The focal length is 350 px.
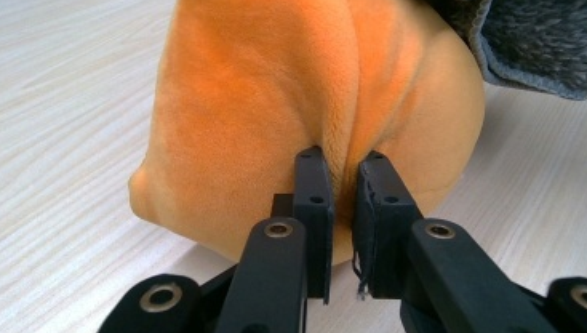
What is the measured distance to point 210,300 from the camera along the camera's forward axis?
0.215 ft

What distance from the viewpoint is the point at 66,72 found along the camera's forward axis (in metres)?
0.250

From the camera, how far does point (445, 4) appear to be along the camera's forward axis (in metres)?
0.116

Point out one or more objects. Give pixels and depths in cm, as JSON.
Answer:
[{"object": "orange plush", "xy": [306, 104], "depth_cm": 9.5}]

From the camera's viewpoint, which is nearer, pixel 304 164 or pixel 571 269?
pixel 304 164

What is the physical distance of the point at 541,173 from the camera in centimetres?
18.8

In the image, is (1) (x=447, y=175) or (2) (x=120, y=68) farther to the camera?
(2) (x=120, y=68)

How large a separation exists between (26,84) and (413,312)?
283 mm

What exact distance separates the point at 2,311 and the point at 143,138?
102 mm

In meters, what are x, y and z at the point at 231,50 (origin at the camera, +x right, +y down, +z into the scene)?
(-0.017, -0.032, 0.095)

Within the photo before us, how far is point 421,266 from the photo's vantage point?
6.6 centimetres

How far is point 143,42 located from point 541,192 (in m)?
0.291

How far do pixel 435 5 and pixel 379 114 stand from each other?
0.054 m

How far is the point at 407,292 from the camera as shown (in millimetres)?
75

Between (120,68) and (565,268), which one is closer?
(565,268)

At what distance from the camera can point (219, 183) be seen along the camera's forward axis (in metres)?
0.106

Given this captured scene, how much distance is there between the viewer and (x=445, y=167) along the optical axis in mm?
118

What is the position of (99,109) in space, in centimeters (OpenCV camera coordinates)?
(-12.4, -3.6, 22.5)
